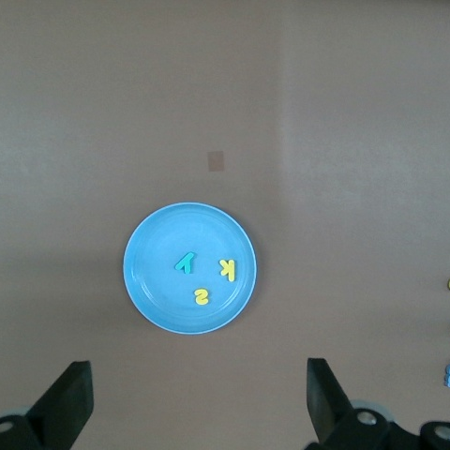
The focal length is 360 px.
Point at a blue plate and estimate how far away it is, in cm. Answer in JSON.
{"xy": [180, 250], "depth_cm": 55.9}
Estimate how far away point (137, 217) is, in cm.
56.2
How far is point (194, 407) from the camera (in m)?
0.578
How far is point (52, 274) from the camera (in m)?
0.570
